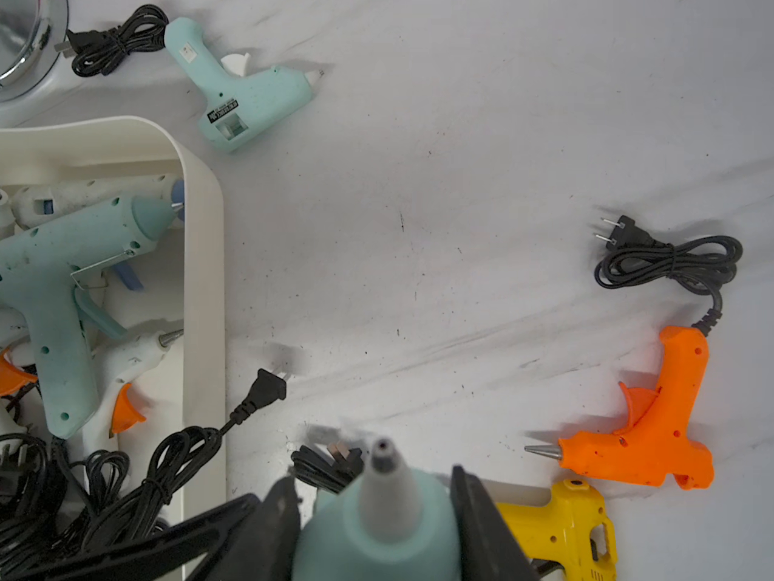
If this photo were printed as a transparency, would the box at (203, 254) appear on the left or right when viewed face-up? left
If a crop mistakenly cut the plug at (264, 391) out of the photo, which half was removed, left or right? left
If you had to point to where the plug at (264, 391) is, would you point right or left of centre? left
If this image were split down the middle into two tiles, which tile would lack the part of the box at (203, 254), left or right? right
